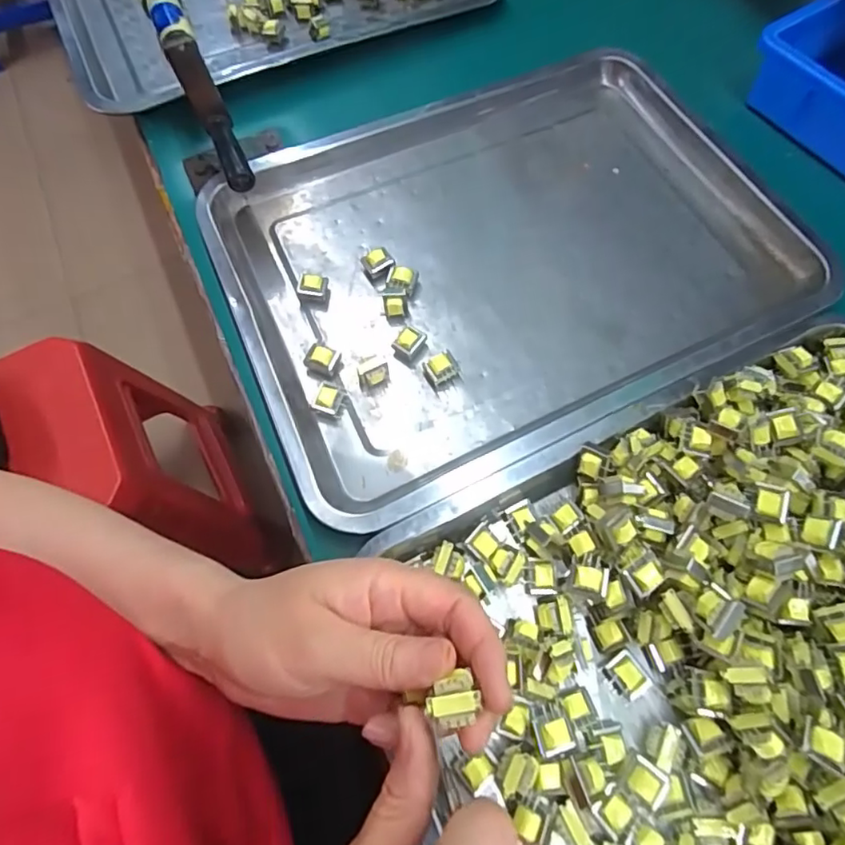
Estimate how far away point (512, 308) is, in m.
0.399
